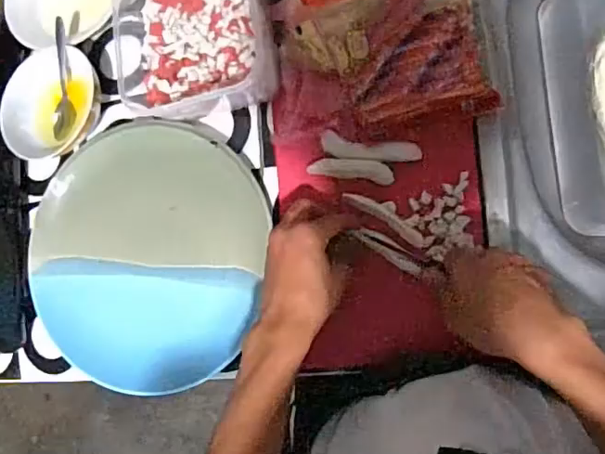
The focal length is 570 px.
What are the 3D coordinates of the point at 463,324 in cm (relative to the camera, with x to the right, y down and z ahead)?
(11.8, 6.9, 40.3)

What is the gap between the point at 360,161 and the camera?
0.515 m

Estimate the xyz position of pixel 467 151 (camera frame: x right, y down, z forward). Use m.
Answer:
(0.148, -0.071, 0.500)

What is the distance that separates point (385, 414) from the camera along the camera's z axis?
1.419ft

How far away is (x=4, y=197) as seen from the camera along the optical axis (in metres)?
0.562

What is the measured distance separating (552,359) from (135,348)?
381 millimetres

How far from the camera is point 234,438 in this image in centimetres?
38.1

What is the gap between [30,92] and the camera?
542 mm

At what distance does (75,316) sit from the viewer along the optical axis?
1.788ft

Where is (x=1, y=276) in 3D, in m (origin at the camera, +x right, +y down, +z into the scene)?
(-0.326, 0.043, 0.556)

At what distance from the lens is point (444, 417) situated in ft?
1.304

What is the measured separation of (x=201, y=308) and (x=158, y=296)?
4.5 centimetres

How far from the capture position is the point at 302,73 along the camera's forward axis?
514mm

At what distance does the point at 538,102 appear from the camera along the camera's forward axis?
603mm

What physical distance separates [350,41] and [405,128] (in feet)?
0.300
